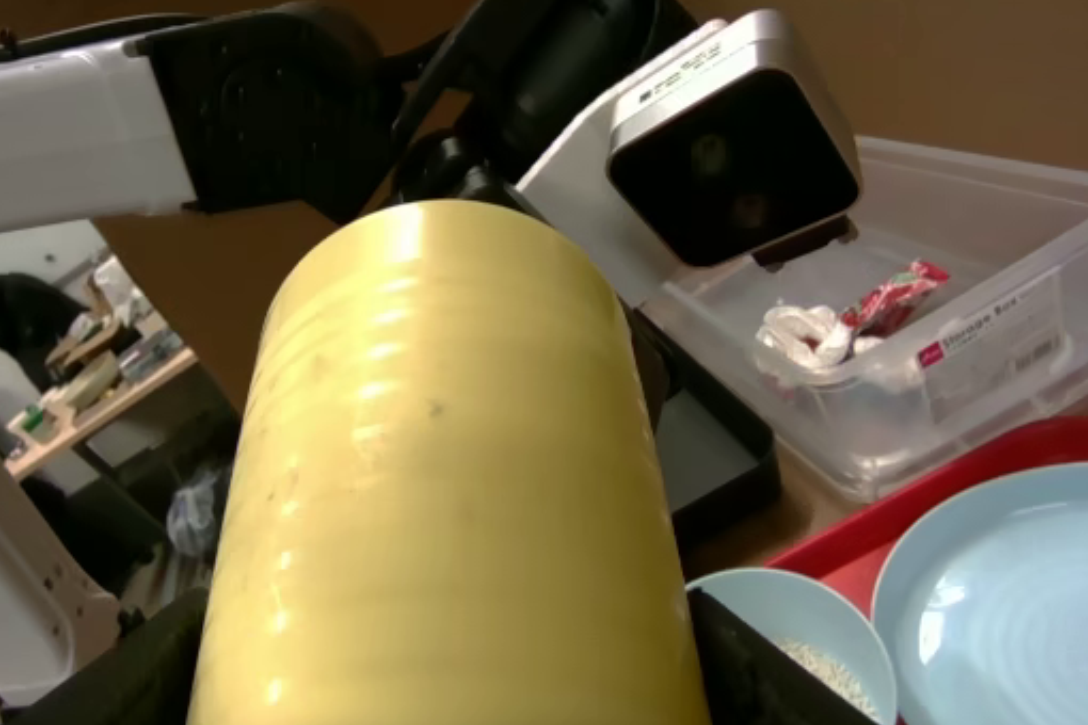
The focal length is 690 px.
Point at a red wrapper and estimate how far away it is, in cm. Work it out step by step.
Pixel: (882, 312)
Opposite edges: (855, 332), (938, 269)
Size in the image = √((938 - 855)² + (332 - 269)²) = 104 px
Physical size ≈ 7.2 cm
Distance from the camera = focal length · physical size / size in the image = 690 · 7.2 / 104 = 47.8 cm
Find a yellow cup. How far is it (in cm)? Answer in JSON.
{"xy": [444, 619], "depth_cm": 6.8}
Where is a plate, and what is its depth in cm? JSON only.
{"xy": [1003, 589], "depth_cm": 32.1}
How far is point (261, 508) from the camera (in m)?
0.08
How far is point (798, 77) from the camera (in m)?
0.13
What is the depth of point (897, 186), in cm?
49.4
